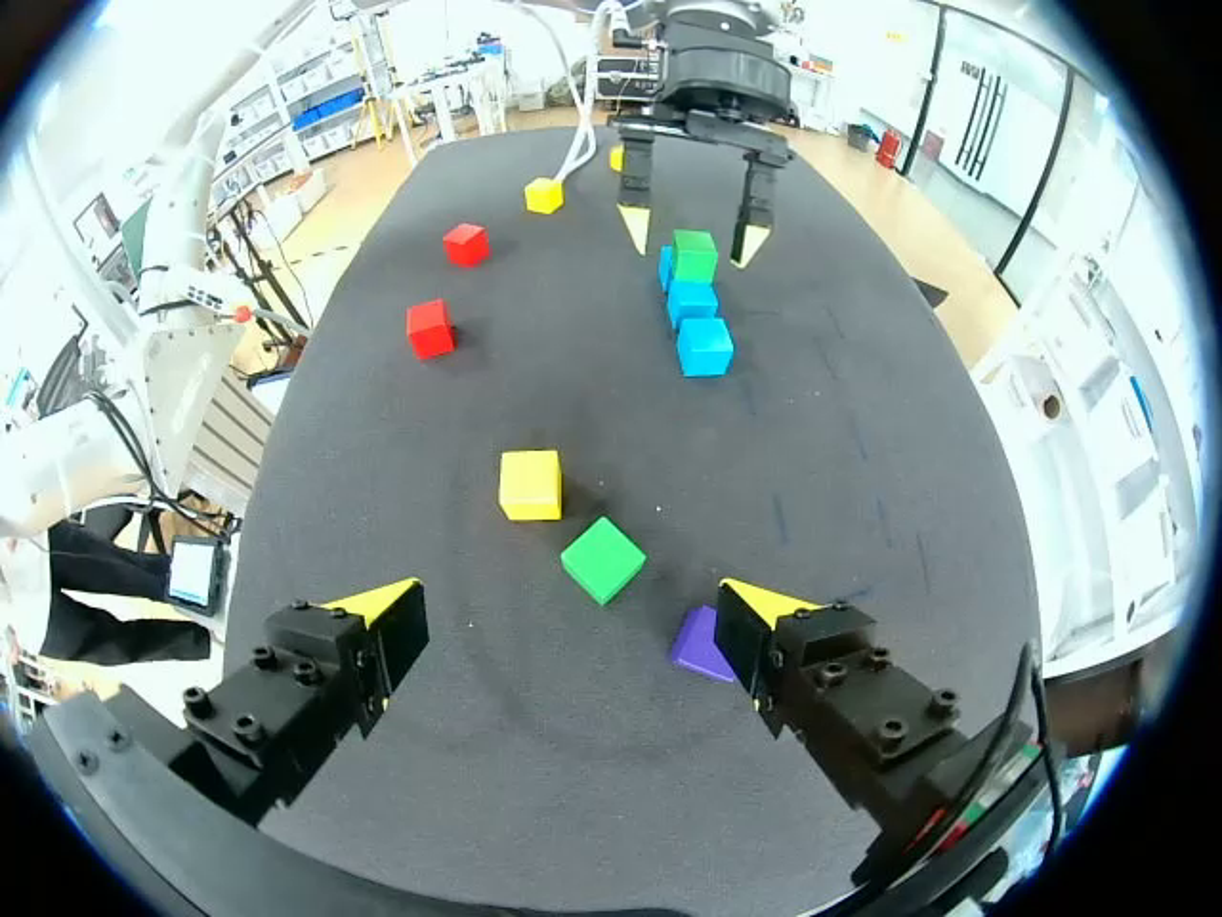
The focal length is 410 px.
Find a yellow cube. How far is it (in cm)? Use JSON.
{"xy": [529, 486], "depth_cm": 20.7}
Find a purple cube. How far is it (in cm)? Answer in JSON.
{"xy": [703, 646], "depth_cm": 16.3}
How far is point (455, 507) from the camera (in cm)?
23.5
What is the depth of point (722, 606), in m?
0.095
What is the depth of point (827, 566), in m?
0.205
